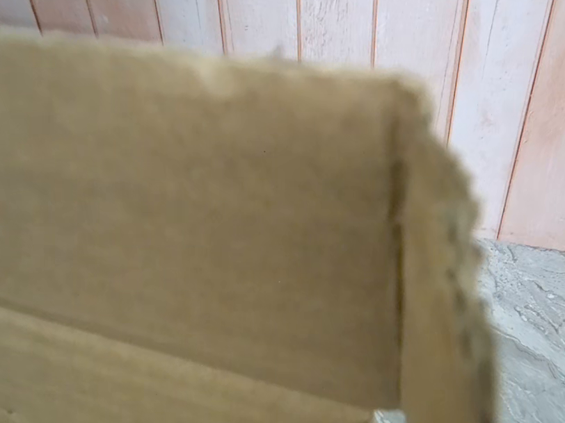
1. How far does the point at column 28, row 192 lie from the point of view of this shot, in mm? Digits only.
75
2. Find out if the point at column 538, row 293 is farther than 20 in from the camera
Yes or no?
no
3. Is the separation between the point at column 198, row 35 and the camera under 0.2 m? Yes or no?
no
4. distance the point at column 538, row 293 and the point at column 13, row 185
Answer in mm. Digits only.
412
